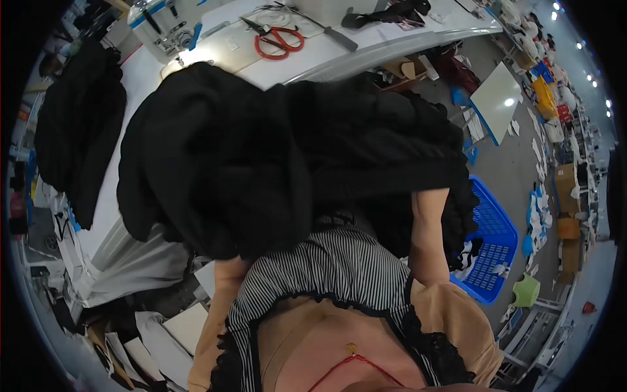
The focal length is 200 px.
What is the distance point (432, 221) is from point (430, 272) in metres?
0.096

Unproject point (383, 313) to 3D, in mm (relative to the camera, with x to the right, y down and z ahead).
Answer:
(67, 117, 166)

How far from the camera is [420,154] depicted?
214mm

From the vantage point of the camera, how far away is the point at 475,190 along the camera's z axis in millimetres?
816

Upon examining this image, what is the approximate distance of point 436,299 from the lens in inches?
6.83

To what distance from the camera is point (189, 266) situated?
982mm

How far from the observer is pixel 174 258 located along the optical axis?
2.617ft

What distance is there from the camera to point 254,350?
0.482 feet

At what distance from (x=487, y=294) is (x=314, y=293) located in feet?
4.262

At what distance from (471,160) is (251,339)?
170.9 cm

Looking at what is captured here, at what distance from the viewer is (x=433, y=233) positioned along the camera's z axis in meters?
0.272

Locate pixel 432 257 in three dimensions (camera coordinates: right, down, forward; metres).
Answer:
(0.194, 0.104, 0.280)

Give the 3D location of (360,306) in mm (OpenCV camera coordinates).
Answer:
(45, 112, 175)

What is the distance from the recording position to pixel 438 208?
0.253 m

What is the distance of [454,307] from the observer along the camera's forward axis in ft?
0.506
